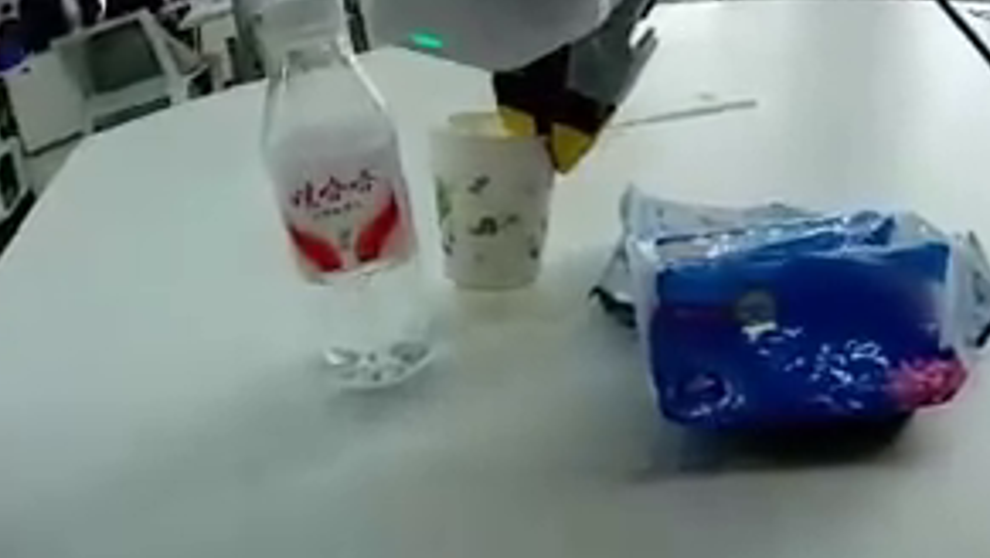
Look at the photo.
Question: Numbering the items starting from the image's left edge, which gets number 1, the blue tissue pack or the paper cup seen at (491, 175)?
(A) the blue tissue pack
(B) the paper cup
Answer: (B)

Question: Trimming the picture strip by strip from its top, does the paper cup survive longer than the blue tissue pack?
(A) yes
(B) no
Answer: (B)

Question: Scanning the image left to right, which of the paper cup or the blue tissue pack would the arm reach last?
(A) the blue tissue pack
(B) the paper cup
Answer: (A)

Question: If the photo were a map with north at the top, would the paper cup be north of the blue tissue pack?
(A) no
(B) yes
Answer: (B)

